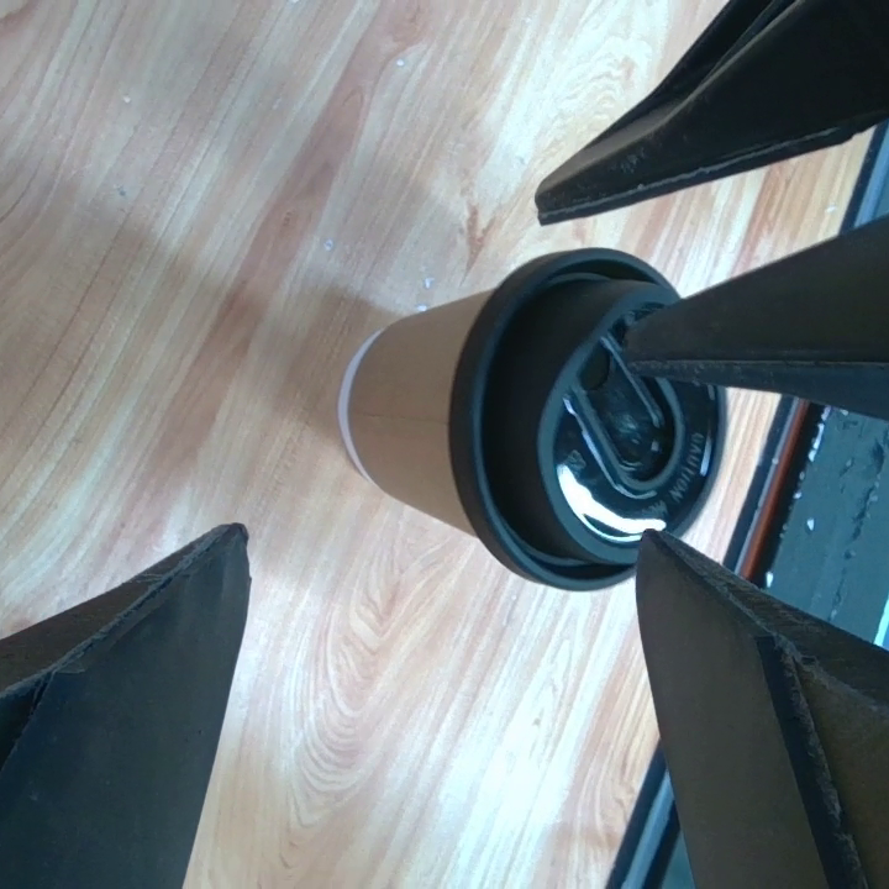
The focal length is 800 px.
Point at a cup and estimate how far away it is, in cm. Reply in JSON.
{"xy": [536, 446], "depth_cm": 17.7}
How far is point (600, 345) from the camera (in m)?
0.184
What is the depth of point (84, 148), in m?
0.218
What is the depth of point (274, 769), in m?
0.265
